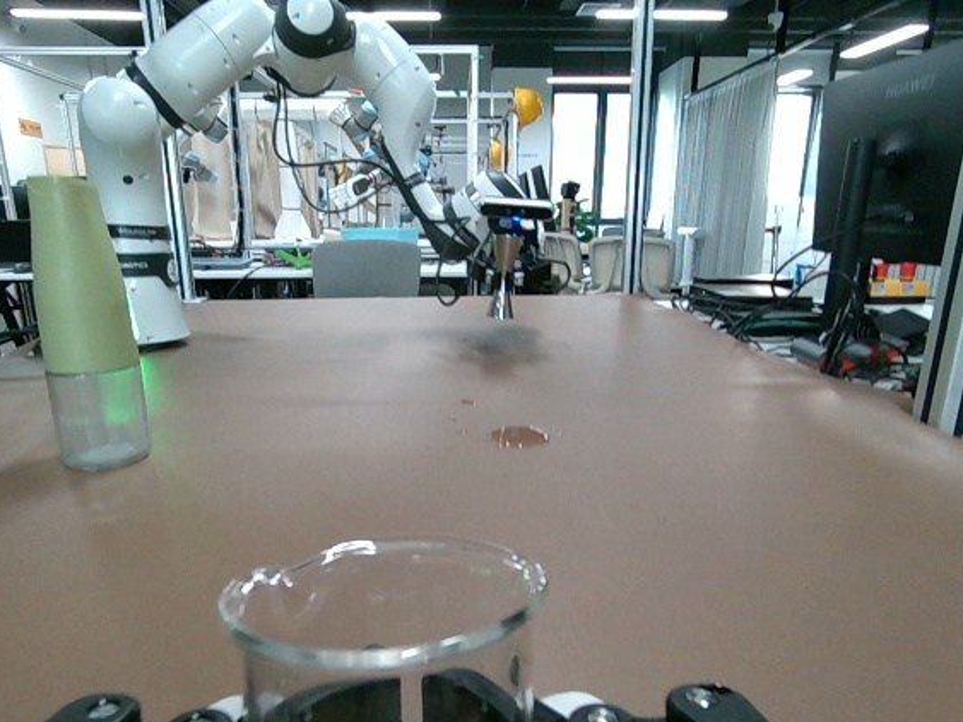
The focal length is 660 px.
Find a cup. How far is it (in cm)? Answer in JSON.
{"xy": [370, 693], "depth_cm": 9.7}
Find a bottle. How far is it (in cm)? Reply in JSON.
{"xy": [84, 320], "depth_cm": 52.6}
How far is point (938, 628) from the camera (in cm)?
33.9
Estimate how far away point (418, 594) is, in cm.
13.9
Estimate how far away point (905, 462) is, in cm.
55.9
